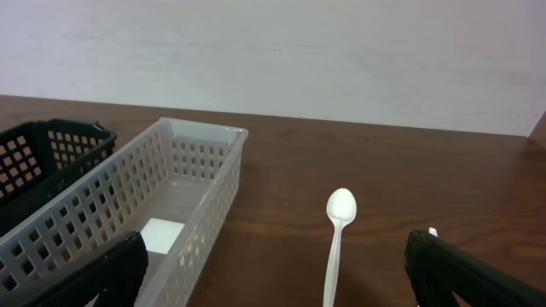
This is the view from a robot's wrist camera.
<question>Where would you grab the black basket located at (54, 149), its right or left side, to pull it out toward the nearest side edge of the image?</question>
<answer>Left.</answer>
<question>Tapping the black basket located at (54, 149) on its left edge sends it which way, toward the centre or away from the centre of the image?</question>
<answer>Toward the centre.</answer>
